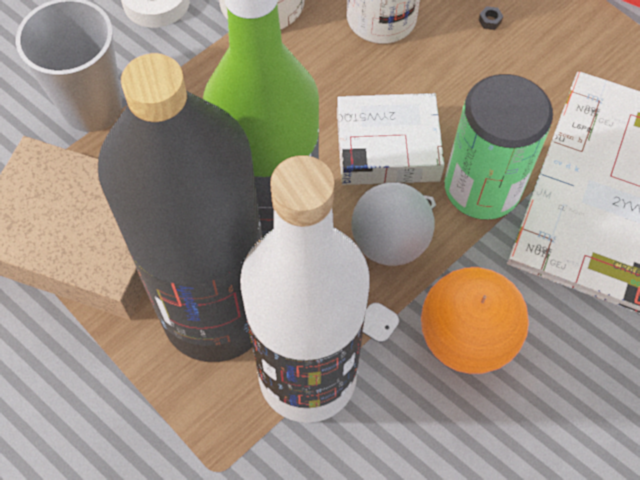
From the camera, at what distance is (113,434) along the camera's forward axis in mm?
675

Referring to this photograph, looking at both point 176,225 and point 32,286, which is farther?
point 32,286

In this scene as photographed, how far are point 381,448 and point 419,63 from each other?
360 millimetres

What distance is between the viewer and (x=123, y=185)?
1.585ft

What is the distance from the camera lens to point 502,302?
0.65 metres

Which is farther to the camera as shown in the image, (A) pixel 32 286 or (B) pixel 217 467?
(A) pixel 32 286

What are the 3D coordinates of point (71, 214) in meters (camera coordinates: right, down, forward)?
(-0.198, -0.020, 0.709)

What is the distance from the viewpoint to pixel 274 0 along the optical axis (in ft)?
1.60

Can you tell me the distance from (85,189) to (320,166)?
0.35 metres

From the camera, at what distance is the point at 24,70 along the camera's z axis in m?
0.82

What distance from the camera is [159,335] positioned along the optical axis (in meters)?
0.71

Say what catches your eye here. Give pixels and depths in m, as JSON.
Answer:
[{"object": "key", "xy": [379, 322], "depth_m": 0.711}]

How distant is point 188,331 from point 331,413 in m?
0.13

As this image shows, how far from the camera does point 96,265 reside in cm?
69.0

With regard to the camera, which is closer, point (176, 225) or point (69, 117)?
point (176, 225)

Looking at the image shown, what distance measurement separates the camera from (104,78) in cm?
73.2

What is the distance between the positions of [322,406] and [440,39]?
382 mm

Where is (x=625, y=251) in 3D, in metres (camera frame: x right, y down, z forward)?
(0.250, 0.009, 0.730)
